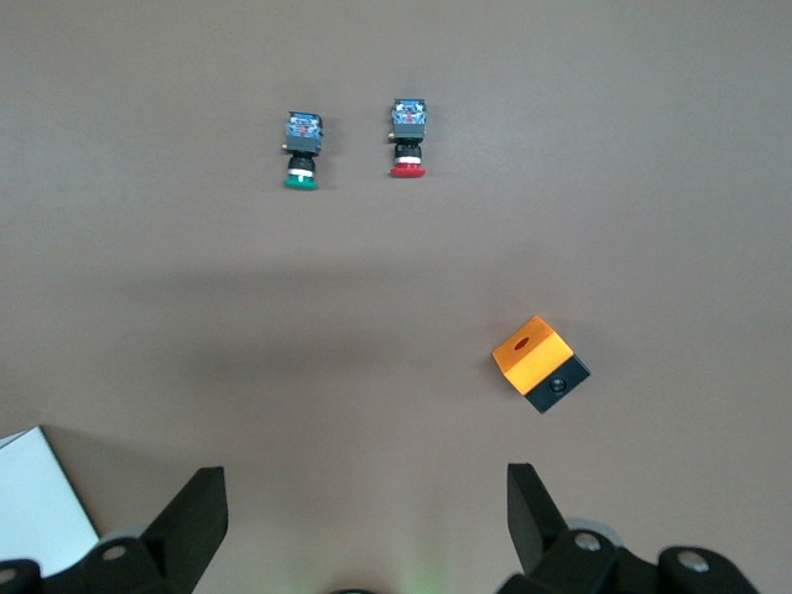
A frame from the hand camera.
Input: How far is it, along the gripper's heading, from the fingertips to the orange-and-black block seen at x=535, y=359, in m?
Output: 0.345 m.
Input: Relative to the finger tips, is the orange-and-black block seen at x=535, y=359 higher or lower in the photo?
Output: Higher.
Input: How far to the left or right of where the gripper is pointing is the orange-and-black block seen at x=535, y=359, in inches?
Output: Right: 6.3 in.
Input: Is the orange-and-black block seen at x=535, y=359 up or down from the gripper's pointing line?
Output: Down.
